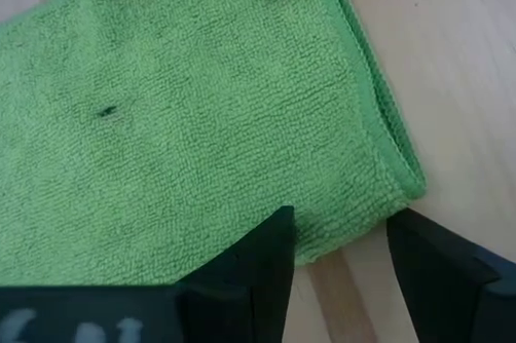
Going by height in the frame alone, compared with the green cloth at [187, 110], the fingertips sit lower.
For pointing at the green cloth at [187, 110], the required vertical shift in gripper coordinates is up.
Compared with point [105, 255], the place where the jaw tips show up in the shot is higher.
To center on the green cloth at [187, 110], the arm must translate left.
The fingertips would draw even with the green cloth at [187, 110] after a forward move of 1.3 inches.
